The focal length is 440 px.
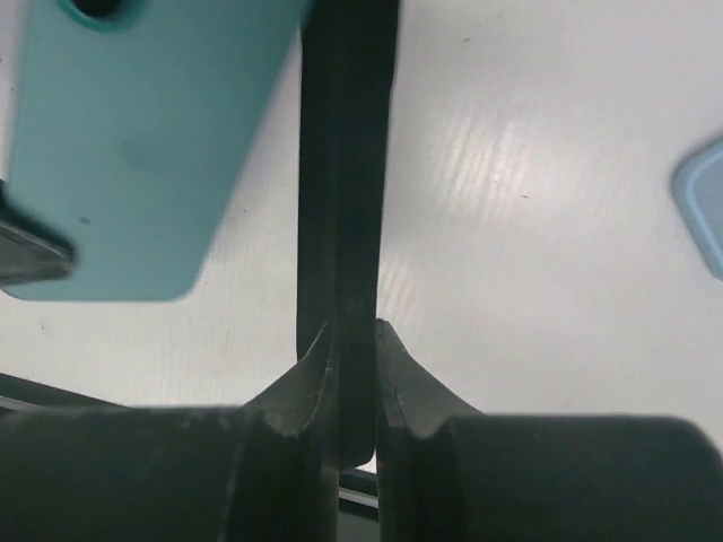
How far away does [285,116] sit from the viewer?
0.220 m

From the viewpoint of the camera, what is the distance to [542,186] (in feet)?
0.722

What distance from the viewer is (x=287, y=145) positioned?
0.735 ft

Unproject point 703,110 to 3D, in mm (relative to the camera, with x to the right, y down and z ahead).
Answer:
(158, -77, 202)

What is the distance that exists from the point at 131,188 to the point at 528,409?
0.785 feet

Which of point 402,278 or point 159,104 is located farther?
point 402,278

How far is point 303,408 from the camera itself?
7.8 centimetres

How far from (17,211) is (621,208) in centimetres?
25.4

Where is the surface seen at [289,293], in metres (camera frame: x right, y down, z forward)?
(-0.042, 0.009, 0.252)

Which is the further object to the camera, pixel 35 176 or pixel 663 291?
pixel 663 291

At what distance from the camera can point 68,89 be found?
124 mm

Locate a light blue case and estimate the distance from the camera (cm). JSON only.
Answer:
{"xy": [706, 215], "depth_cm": 21.3}

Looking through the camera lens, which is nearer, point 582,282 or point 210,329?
point 582,282

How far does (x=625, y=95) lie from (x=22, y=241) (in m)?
0.251

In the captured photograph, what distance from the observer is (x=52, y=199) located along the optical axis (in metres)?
0.142

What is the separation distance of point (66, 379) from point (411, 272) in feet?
0.779

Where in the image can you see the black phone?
(348, 169)

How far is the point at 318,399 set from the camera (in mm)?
83

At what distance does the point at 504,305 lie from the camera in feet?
0.798
